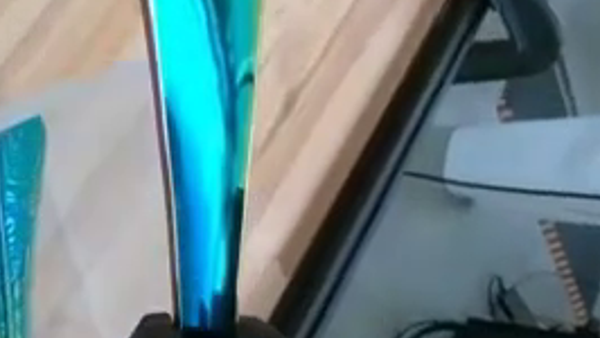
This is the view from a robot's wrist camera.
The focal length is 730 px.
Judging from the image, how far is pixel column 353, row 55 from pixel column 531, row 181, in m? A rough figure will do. 1.8 metres
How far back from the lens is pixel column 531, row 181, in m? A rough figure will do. 2.2 metres
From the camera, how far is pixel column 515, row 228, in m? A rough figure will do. 2.9 metres
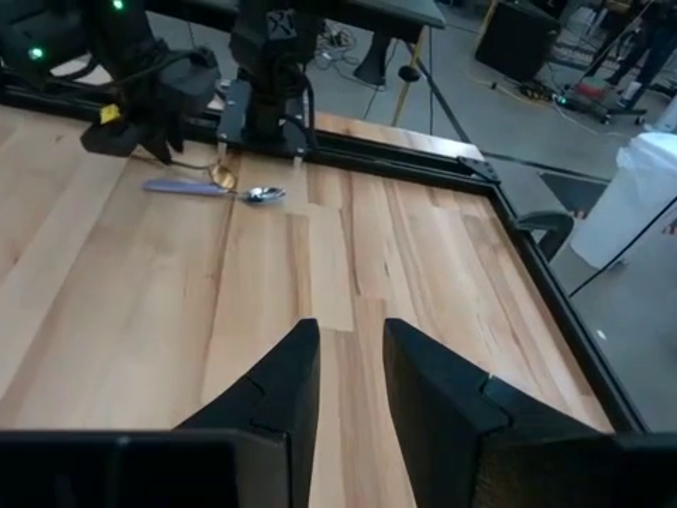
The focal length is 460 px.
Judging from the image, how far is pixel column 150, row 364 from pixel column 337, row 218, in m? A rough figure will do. 0.3 metres
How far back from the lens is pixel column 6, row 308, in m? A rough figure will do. 0.4 metres
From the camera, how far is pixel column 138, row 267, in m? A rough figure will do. 0.4 metres
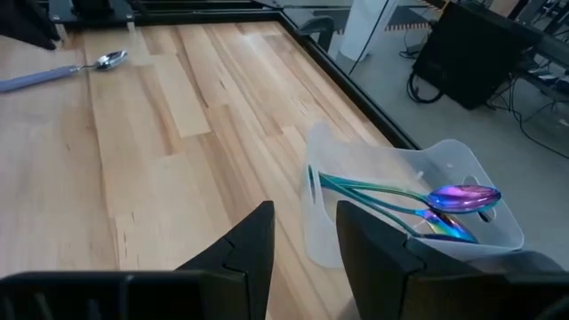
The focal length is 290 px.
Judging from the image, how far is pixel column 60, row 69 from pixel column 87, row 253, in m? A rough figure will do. 0.3 metres
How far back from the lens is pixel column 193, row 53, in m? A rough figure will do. 0.5 metres
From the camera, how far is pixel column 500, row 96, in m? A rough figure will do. 2.3 metres
